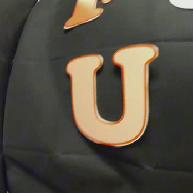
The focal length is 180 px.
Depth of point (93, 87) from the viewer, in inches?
Roughly 23.3 inches from the viewpoint.
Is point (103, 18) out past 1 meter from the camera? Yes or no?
No
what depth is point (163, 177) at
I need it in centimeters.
It's about 44.5 centimeters away.
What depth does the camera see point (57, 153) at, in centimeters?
Roughly 66.3 centimeters from the viewpoint.
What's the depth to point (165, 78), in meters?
0.455 meters from the camera.
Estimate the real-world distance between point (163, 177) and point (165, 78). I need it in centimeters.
Roughly 33.1 centimeters in a straight line.
